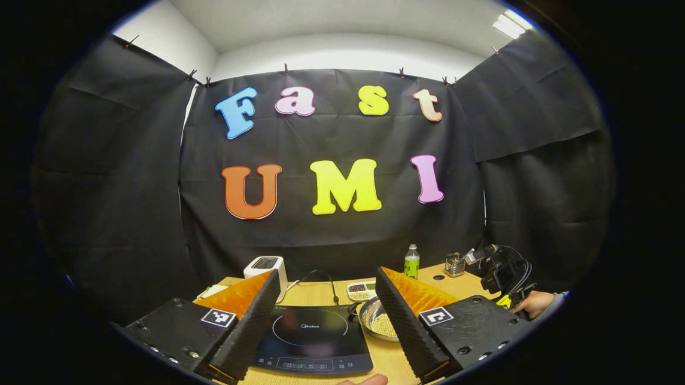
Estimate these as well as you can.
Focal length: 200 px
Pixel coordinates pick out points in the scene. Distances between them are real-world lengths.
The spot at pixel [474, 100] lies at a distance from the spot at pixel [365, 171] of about 86.6 cm.
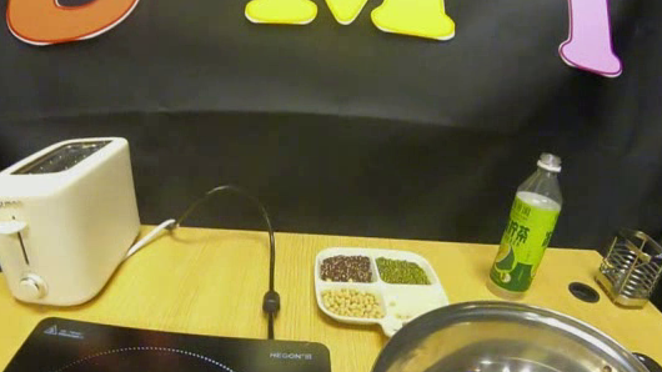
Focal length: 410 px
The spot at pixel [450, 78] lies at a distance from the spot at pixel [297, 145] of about 28.6 cm.
